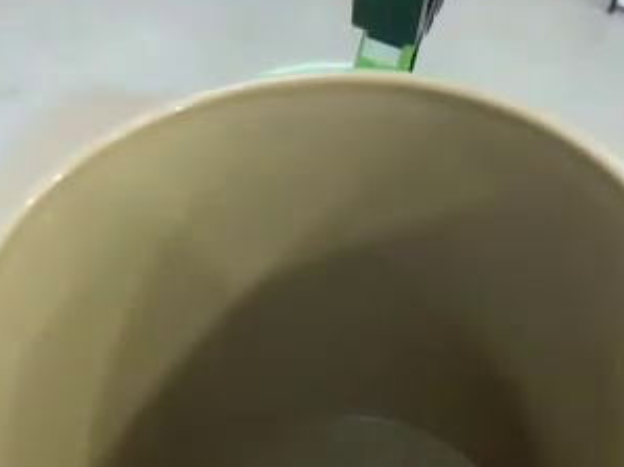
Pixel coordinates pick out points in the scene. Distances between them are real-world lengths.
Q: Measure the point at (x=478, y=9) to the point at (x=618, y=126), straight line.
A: 0.88 metres.
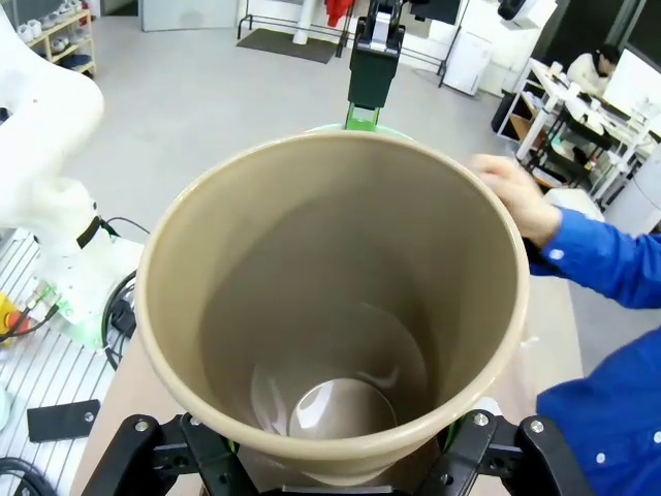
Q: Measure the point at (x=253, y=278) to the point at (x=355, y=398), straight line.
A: 0.08 metres.
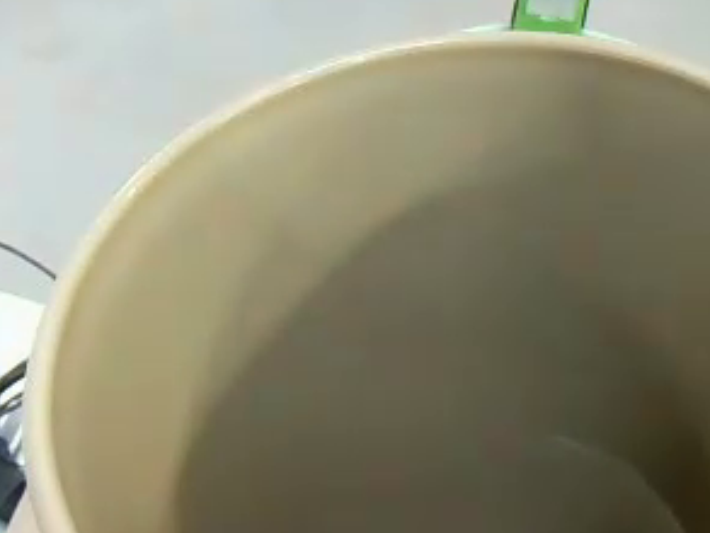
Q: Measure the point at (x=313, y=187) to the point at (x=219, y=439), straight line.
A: 0.04 metres.
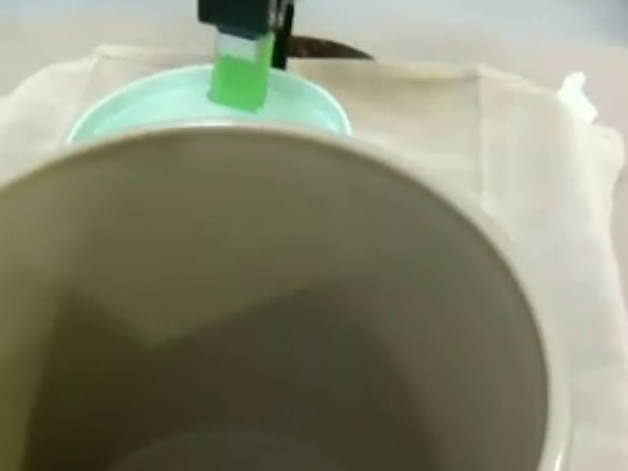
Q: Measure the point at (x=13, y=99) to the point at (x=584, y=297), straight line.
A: 0.31 metres.
